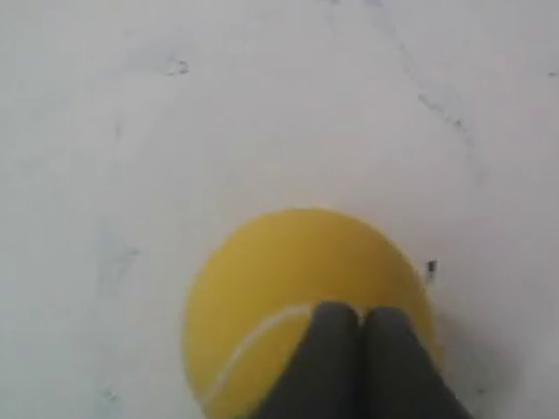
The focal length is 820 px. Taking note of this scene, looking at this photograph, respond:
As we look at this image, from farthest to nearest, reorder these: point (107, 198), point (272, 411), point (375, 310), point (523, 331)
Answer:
point (107, 198) > point (523, 331) > point (375, 310) > point (272, 411)

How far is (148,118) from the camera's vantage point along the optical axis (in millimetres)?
246

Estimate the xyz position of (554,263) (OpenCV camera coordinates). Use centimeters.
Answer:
(7.6, 1.5, 22.1)

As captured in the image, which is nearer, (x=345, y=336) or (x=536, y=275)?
(x=345, y=336)

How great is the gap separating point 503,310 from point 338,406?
0.472 feet

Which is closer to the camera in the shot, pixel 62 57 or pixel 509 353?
pixel 509 353

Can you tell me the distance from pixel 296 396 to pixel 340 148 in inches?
5.91

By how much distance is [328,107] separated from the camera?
23.7cm

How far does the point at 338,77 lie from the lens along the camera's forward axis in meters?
0.238

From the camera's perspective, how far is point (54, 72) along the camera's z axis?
0.253m

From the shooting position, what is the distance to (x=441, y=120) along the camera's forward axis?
231 mm

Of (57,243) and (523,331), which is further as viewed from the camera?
(57,243)

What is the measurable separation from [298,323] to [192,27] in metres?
0.137

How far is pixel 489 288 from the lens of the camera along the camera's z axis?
0.224 meters

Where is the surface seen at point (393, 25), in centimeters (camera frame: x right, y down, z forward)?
(3.3, -5.4, 23.7)

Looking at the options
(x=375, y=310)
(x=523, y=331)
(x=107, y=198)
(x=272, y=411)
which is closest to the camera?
(x=272, y=411)

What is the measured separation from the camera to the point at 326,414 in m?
0.087

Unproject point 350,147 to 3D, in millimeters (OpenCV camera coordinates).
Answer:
(20, -18, 235)

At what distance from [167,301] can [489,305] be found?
0.297 ft

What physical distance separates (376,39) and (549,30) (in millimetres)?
50

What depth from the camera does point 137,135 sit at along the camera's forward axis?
0.809 feet

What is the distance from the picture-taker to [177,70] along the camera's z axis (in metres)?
0.247
